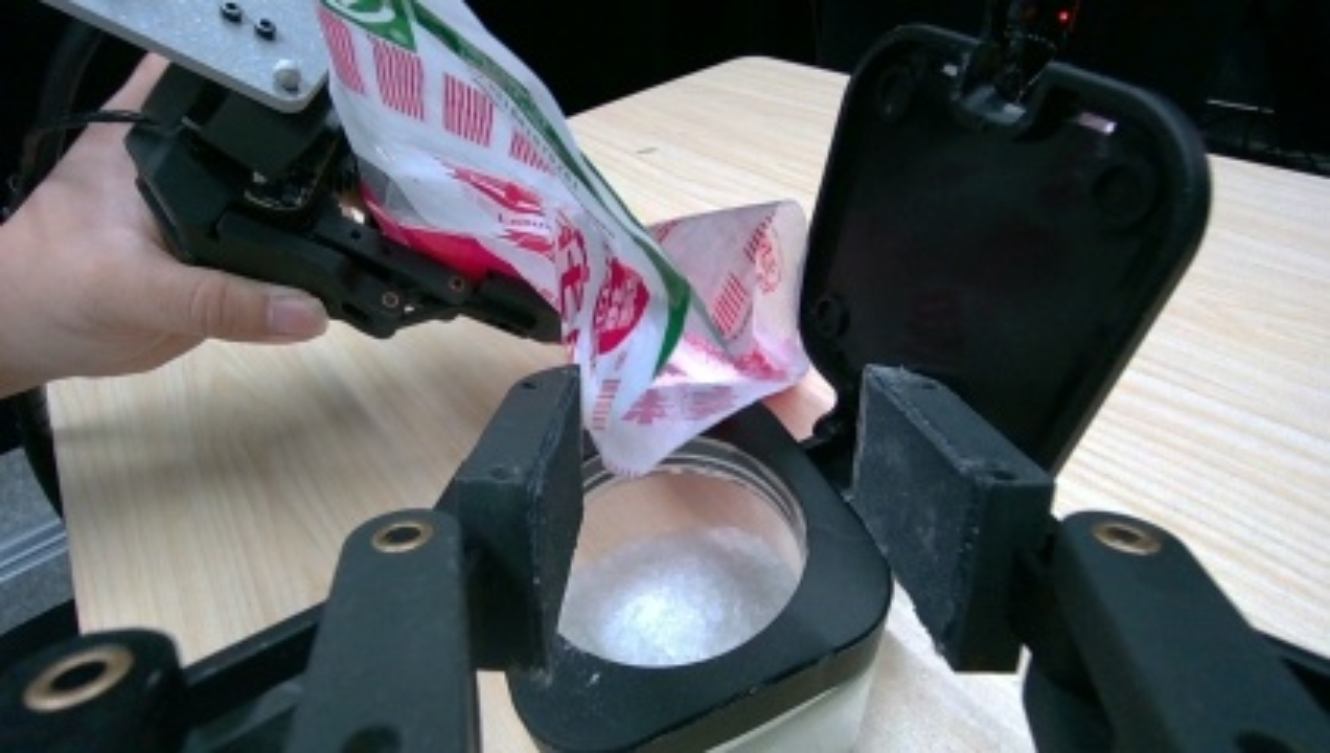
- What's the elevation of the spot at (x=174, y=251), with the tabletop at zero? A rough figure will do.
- approximately 11 centimetres
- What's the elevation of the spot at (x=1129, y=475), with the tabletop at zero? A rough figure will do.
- approximately 0 centimetres
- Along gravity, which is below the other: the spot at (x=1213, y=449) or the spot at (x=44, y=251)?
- the spot at (x=1213, y=449)
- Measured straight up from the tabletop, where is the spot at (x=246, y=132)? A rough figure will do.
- approximately 14 centimetres
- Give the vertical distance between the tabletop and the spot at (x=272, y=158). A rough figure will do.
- approximately 13 centimetres
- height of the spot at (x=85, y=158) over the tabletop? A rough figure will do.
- approximately 13 centimetres
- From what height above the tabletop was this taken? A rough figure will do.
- approximately 20 centimetres
